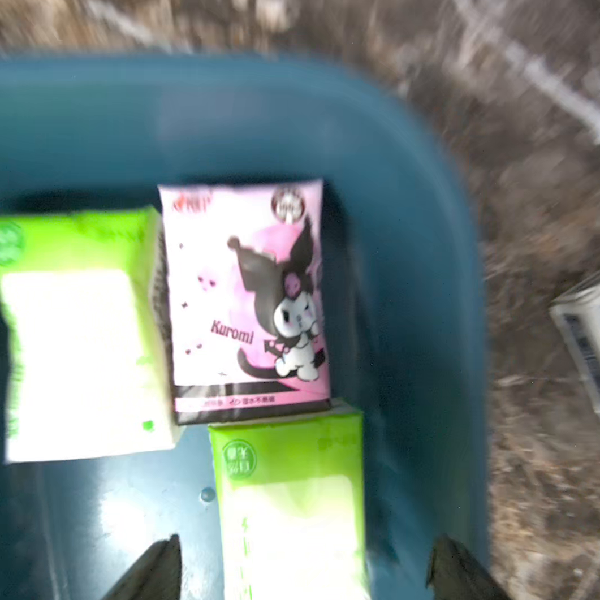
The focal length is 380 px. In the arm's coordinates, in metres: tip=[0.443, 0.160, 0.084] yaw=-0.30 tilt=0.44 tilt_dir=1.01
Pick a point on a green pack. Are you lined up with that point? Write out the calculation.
Green pack: at (74, 264)
Where the gripper would land: (291, 493)
Offset right in the picture ≈ -0.065 m
Offset up in the picture ≈ 0.070 m
Picture right, in the arm's axes = (cos(yaw), sin(yaw)) = (cos(-0.30), sin(-0.30)) = (0.955, -0.296)
Picture up, in the arm's axes = (-sin(yaw), cos(yaw)) = (0.296, 0.955)
Move = offset right * picture right + offset up * picture up = -0.065 * (0.955, -0.296) + 0.070 * (0.296, 0.955) = (-0.041, 0.086) m
Target = tip + move = (0.443, 0.160) + (-0.041, 0.086) = (0.402, 0.246) m
Length of the move = sqrt((-0.041)^2 + 0.086^2) = 0.095 m
Lined up (within 0.02 m)? 0.095 >= 0.02, so no
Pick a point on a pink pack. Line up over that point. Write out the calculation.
Pink pack: at (244, 236)
Where the gripper would land: (291, 493)
Offset right in the picture ≈ -0.015 m
Offset up in the picture ≈ 0.079 m
Picture right, in the arm's axes = (cos(yaw), sin(yaw)) = (cos(-0.30), sin(-0.30)) = (0.955, -0.296)
Picture up, in the arm's axes = (-sin(yaw), cos(yaw)) = (0.296, 0.955)
Move = offset right * picture right + offset up * picture up = -0.015 * (0.955, -0.296) + 0.079 * (0.296, 0.955) = (0.009, 0.080) m
Target = tip + move = (0.443, 0.160) + (0.009, 0.080) = (0.452, 0.240) m
Length of the move = sqrt(0.009^2 + 0.080^2) = 0.081 m
Lined up before moving (within 0.02 m)? 0.081 >= 0.02, so no
